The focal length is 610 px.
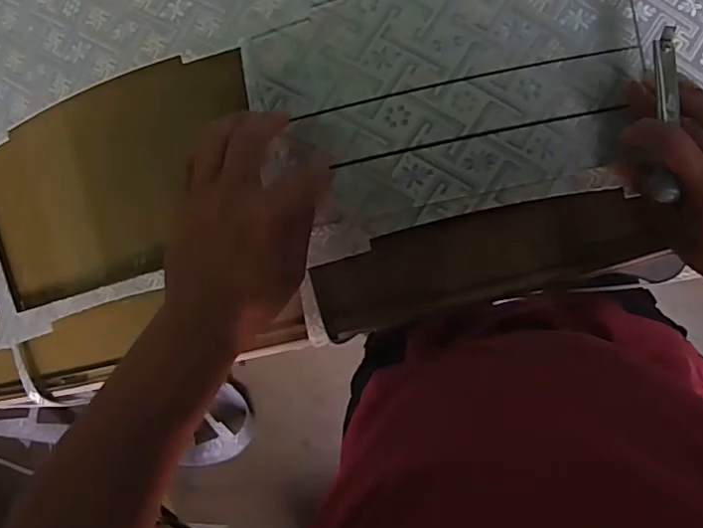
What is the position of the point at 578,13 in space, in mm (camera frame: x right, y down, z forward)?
(155, -172, 374)

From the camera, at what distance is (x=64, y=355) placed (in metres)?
0.483

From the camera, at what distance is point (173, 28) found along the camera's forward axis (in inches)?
16.66

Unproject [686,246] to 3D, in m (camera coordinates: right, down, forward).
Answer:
(0.216, -0.010, 0.352)

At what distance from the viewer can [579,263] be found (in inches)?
16.22

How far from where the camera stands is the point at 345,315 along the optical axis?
44.4cm

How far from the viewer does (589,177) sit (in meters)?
0.385

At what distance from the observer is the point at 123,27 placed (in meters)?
0.426

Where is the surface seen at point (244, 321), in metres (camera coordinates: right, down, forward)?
(-0.065, 0.035, 0.365)

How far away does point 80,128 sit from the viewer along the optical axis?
0.450m

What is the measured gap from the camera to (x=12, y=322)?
1.576ft

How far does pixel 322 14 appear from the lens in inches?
15.73
